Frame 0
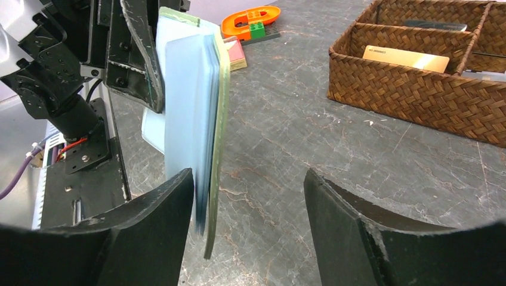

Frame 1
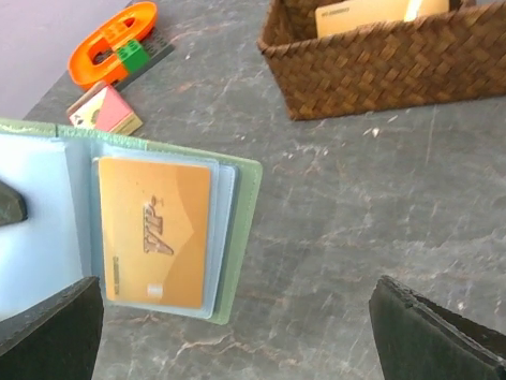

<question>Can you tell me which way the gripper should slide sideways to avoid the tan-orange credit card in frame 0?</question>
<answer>left</answer>
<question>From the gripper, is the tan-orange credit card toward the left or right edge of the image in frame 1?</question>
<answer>left</answer>
